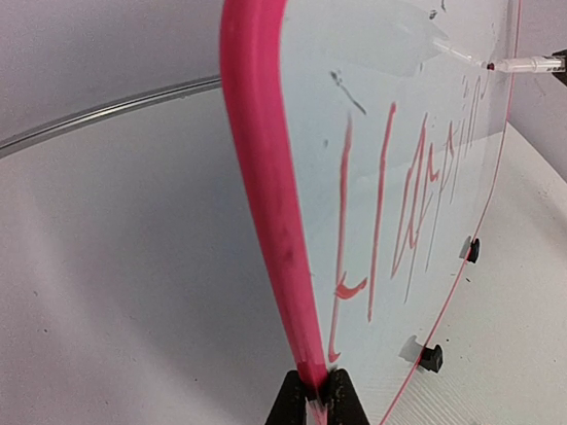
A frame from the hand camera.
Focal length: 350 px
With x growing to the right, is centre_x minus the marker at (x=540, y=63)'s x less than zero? yes
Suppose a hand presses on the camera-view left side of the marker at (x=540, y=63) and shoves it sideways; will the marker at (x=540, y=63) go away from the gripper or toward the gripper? away from the gripper
